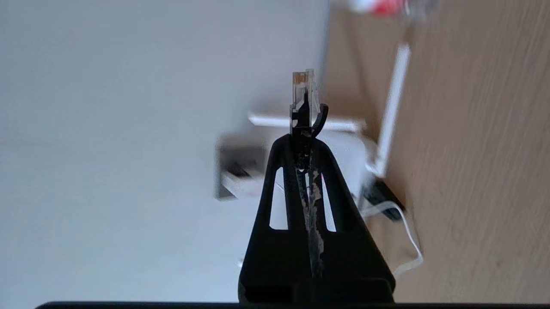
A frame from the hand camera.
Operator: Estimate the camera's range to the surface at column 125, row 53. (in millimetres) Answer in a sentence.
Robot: The surface at column 125, row 53 is at a depth of 358 millimetres.
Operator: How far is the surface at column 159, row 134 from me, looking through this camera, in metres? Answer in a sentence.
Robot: Seen from the camera, the surface at column 159, row 134 lies at a depth of 0.407 metres.
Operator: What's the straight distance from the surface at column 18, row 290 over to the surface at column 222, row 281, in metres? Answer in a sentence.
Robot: The 3D distance between the surface at column 18, row 290 and the surface at column 222, row 281 comes to 0.302 metres.
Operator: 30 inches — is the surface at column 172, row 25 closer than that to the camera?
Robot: yes
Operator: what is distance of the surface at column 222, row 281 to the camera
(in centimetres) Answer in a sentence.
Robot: From the viewpoint of this photo, the surface at column 222, row 281 is 54.1 centimetres away.
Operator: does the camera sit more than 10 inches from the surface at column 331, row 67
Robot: yes
